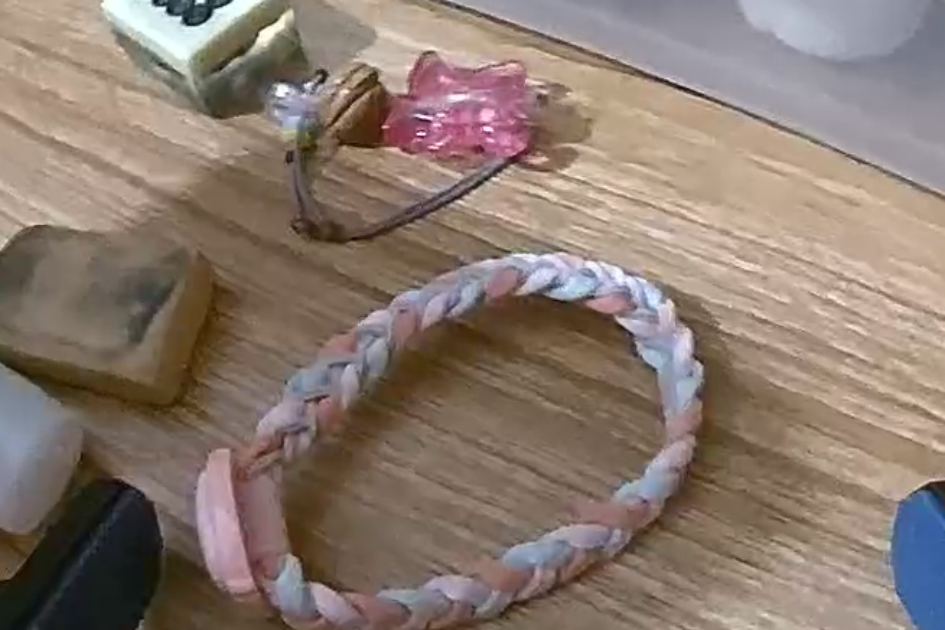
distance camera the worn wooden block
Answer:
About 12.8cm.
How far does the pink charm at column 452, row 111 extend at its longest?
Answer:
About 2.6cm.
